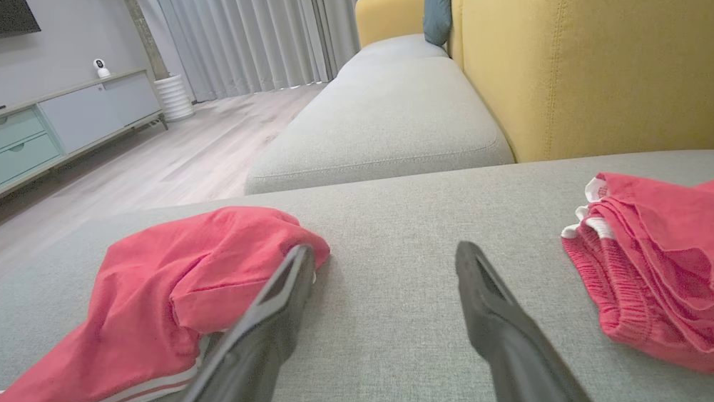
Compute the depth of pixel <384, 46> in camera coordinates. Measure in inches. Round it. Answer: ~88 inches
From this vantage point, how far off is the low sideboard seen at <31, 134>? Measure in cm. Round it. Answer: ~208 centimetres
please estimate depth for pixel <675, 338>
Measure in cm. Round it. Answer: ~18 centimetres
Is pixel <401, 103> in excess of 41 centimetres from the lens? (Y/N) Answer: Y
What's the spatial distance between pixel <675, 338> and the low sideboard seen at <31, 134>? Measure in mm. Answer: ~2818 millimetres
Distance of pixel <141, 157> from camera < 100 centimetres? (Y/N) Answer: N
